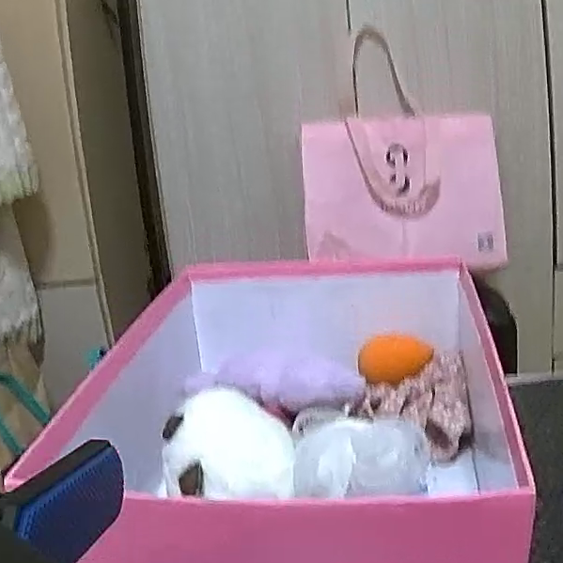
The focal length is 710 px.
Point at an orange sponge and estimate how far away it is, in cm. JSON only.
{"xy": [397, 354], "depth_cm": 48.4}
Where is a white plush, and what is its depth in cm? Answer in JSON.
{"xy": [227, 442], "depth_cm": 33.9}
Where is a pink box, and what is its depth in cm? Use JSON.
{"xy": [312, 550], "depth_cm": 23.4}
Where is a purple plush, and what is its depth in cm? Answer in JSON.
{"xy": [279, 373], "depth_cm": 42.6}
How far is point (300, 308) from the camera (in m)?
0.507
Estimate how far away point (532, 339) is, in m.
1.340
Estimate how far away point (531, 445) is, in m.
0.456
